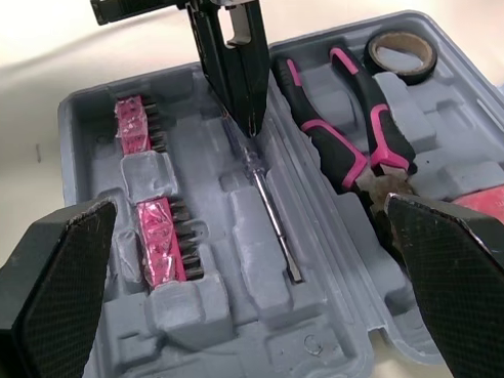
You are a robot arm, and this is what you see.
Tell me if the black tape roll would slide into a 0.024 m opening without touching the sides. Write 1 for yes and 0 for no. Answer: 0
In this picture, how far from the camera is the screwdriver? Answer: 0.228 m
